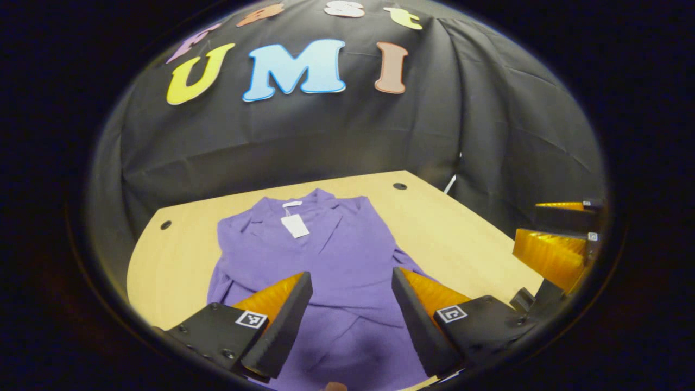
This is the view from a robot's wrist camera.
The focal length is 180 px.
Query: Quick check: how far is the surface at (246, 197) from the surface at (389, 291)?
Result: around 58.6cm
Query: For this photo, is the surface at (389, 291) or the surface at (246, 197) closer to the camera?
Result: the surface at (389, 291)
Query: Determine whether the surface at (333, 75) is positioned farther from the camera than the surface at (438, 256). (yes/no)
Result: yes
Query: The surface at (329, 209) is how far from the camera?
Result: around 49.5cm
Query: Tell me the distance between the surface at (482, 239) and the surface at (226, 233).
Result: around 74.2cm
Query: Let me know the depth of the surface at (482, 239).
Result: around 39.1cm
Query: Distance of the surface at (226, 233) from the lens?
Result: around 38.4cm
